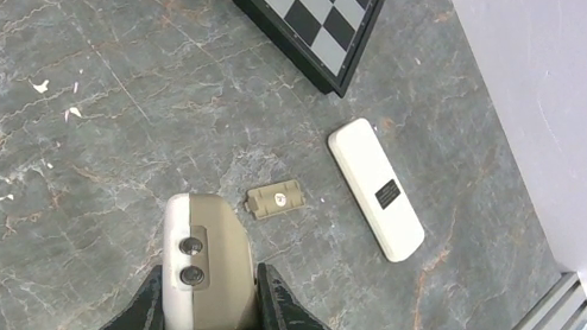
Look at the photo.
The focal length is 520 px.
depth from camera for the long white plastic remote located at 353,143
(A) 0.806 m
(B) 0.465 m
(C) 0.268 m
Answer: (B)
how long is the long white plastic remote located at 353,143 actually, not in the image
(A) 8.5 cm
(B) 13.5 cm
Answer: (B)
